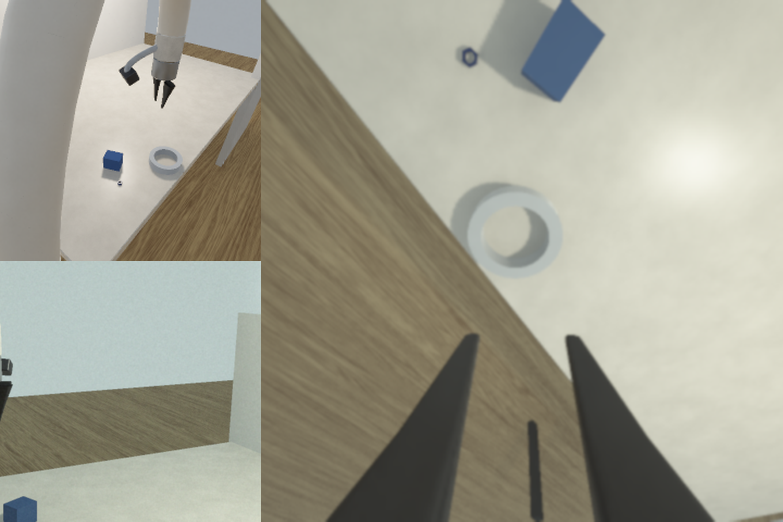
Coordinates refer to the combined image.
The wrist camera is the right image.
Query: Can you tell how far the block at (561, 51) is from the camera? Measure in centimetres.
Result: 20.6 centimetres
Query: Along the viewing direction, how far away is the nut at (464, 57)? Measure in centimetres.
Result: 23.5 centimetres
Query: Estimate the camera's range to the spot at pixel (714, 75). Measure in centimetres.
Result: 25.2 centimetres
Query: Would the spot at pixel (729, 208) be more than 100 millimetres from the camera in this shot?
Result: yes
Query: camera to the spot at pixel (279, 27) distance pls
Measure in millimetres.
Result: 804 millimetres
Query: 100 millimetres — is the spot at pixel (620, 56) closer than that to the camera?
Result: no
